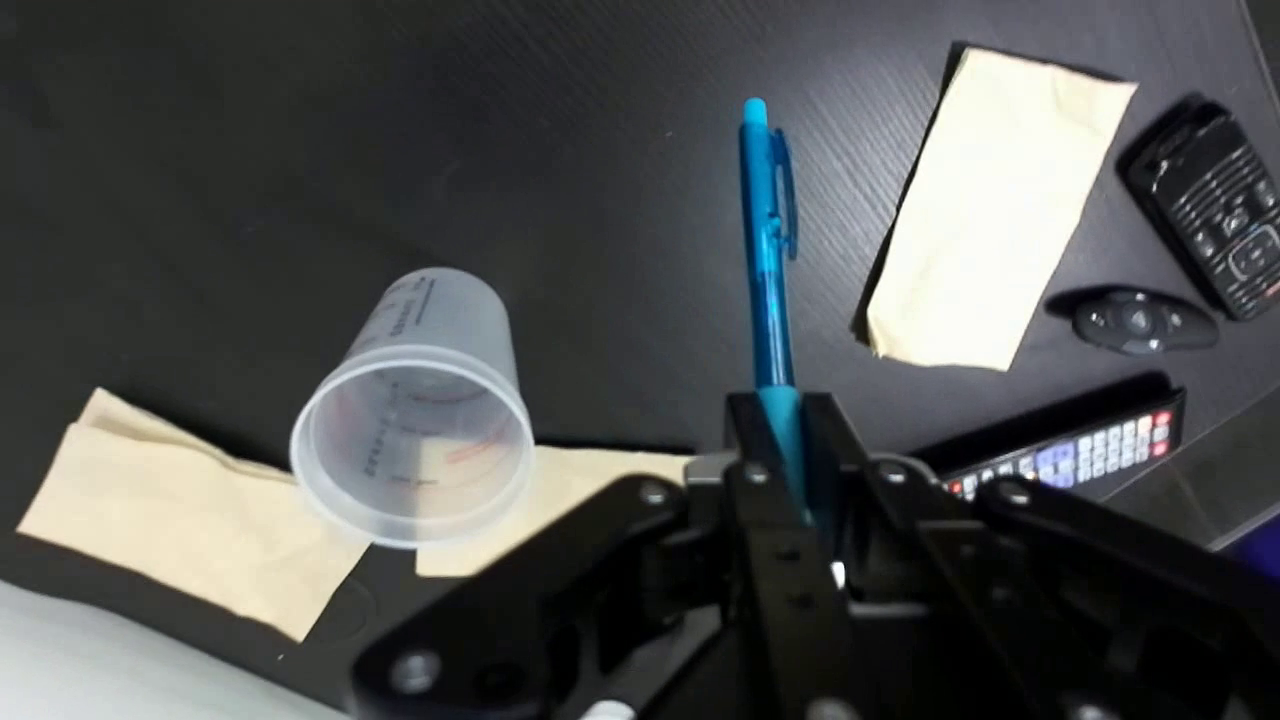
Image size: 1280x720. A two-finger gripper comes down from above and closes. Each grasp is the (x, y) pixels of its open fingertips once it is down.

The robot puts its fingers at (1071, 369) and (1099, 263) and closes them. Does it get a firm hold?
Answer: Yes

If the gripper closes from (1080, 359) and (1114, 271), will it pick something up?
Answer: Yes

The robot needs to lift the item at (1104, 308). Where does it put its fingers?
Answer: [[1113, 360], [1164, 278]]

